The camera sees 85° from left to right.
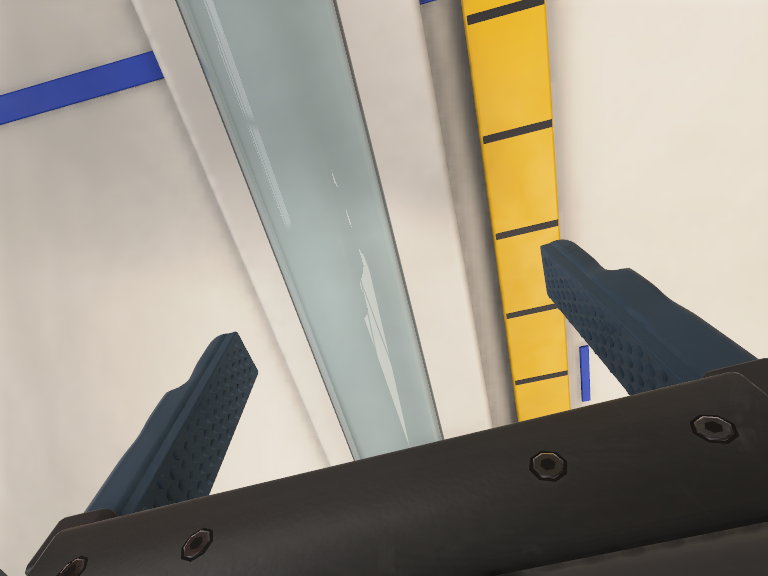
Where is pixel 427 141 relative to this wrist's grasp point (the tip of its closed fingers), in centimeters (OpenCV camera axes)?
(1.5, -6.8, 1.7)

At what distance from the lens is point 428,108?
164mm

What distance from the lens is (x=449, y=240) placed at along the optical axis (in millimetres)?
188

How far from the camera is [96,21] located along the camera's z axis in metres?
0.16

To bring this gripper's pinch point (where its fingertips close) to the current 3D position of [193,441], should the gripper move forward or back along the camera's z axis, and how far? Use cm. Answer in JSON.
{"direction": "back", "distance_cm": 3.9}

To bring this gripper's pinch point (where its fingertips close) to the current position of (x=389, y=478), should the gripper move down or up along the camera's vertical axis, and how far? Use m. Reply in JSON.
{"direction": "down", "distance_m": 0.018}

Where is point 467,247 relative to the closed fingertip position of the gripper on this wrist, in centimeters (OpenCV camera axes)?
(3.9, -2.9, 5.2)

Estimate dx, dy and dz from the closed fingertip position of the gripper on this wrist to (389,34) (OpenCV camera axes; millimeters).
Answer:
(0, -101, 1)

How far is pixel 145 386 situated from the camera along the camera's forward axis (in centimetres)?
23.8

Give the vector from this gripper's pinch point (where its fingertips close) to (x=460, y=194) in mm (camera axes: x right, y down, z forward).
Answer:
(33, -52, 41)

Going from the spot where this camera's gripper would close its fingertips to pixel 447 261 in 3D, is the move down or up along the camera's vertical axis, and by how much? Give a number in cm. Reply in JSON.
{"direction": "up", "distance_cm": 2.1}

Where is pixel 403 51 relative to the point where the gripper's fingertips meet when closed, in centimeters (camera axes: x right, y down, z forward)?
(0.5, -9.7, 0.3)

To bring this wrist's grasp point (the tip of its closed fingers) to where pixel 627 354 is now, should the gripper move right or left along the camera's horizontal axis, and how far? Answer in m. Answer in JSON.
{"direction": "right", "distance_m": 0.054}

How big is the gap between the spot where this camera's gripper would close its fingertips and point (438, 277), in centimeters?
5.2

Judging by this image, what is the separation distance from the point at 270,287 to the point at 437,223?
0.08 metres

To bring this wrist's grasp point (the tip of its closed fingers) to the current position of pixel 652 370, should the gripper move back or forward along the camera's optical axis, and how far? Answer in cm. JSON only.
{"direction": "back", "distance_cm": 6.7}

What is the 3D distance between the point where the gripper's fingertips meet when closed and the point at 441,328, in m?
0.06

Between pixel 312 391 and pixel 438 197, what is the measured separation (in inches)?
4.76

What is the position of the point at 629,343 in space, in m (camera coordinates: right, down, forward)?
(0.055, 0.012, 0.093)

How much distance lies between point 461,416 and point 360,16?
0.641ft
